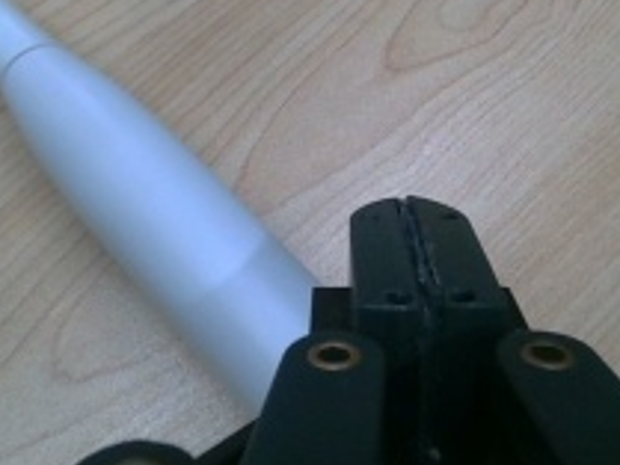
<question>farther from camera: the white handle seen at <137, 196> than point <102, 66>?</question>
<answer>no</answer>
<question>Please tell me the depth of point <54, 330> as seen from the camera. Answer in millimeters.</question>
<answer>128 millimeters</answer>
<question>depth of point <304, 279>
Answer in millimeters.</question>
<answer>105 millimeters</answer>
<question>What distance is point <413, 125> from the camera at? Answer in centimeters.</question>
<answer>14.8 centimeters</answer>
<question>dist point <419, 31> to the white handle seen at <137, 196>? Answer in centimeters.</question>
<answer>8.2 centimeters</answer>
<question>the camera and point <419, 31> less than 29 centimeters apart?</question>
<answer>yes</answer>
